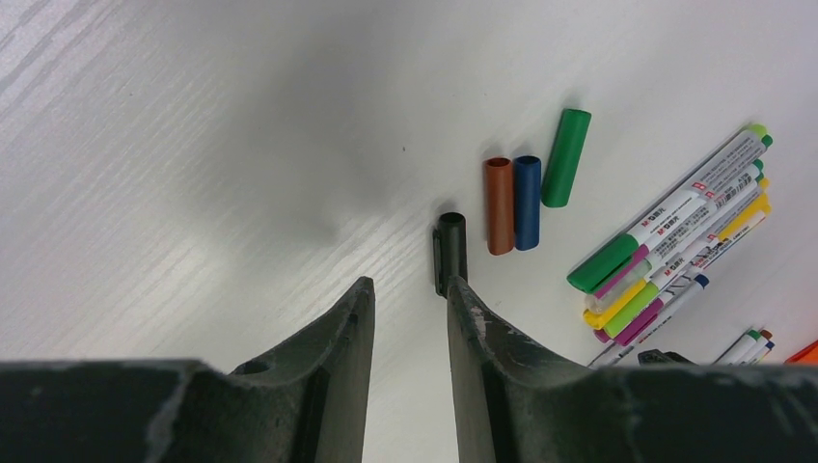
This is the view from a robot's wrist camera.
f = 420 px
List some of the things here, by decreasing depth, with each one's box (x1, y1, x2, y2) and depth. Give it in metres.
- white marker: [715, 330, 761, 365], 0.382 m
- green marker cap: [604, 284, 659, 339], 0.255 m
- green marker cap: [567, 234, 640, 293], 0.225 m
- green marker cap: [541, 109, 591, 207], 0.181 m
- black marker cap: [432, 212, 468, 298], 0.169 m
- brown marker cap: [484, 157, 515, 256], 0.164 m

